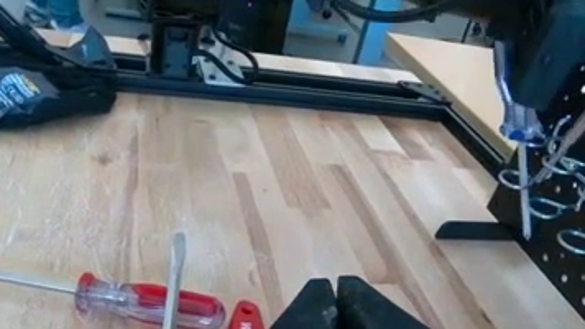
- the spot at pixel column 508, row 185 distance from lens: 0.435 metres.
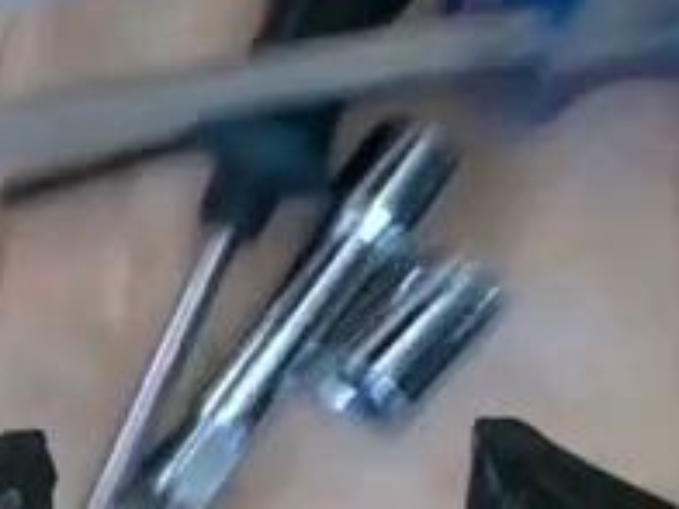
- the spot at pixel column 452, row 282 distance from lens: 0.176 metres.
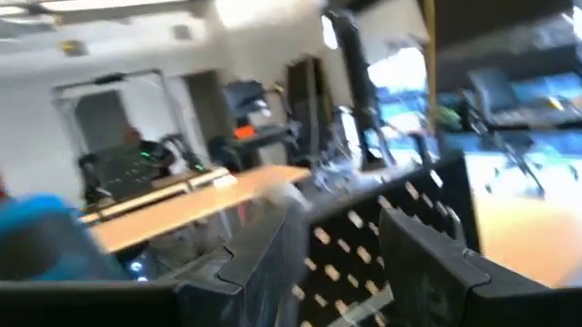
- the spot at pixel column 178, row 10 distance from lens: 3.896 metres.
